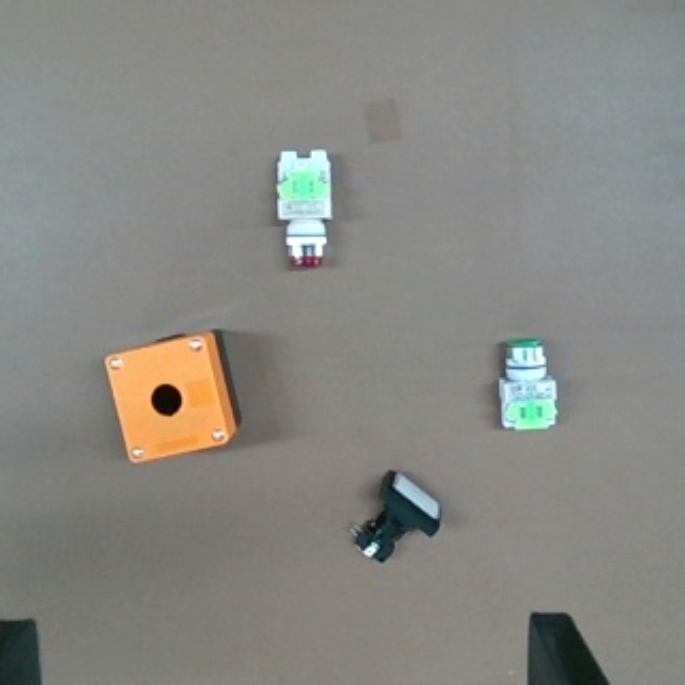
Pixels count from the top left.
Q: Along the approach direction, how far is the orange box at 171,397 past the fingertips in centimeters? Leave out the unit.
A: 40.8
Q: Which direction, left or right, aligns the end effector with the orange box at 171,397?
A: left
